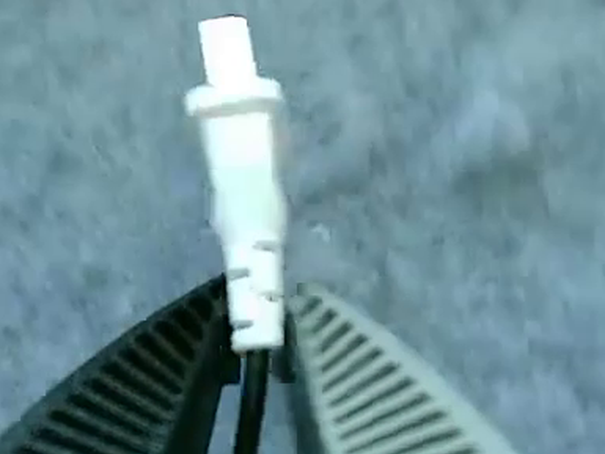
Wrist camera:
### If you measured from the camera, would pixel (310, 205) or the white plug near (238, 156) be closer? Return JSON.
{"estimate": "white plug near (238, 156)"}

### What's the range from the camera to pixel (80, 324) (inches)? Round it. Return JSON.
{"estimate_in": 6}

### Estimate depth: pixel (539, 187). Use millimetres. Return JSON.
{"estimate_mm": 138}

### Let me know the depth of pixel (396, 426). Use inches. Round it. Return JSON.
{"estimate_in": 4}

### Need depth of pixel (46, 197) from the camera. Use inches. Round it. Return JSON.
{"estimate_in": 7}

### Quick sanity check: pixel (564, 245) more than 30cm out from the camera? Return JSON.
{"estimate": false}

